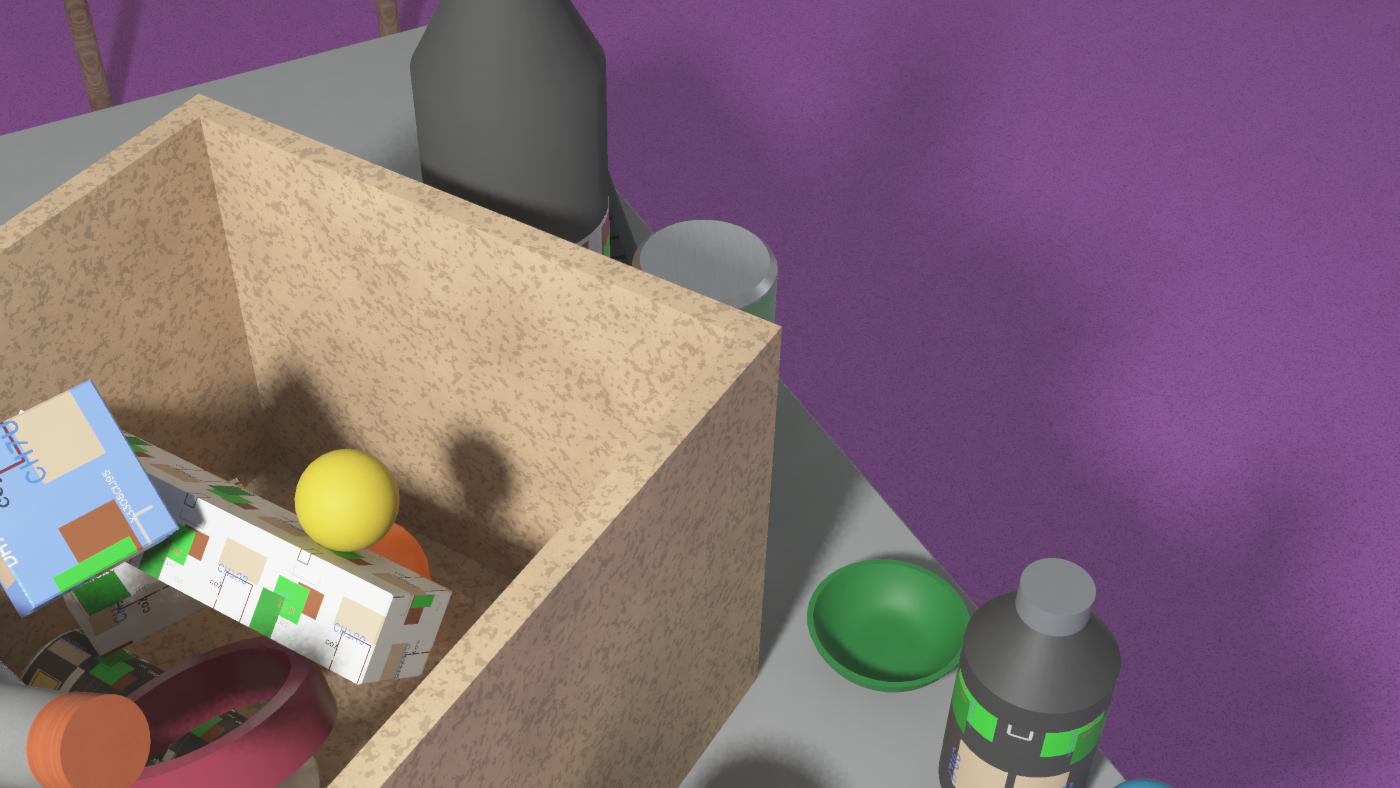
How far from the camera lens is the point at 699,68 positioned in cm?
235.6

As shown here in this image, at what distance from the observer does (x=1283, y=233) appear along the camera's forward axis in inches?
83.08

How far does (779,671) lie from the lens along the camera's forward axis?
815 mm

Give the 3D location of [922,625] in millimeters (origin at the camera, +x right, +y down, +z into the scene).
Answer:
(108, 112, 830)

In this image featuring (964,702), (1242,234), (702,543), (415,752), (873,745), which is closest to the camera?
(415,752)

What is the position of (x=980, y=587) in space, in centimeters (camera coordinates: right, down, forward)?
(27.6, 19.0, 168.2)

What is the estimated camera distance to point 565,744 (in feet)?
2.050

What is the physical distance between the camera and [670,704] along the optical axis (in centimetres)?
71.3

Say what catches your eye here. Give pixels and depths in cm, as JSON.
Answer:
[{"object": "ball", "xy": [347, 500], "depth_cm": 64.5}, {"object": "bowl", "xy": [887, 624], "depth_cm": 83.2}]

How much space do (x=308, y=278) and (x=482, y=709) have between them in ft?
0.999

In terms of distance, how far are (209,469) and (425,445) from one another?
0.401 feet

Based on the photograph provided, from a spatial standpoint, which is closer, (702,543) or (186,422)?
(702,543)

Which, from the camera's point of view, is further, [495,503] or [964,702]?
[495,503]

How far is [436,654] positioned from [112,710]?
1.048 feet

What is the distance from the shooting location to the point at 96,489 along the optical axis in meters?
0.629

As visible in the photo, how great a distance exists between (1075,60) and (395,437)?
5.801 ft

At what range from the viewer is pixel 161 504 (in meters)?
0.639

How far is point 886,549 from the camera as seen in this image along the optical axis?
2.864 feet
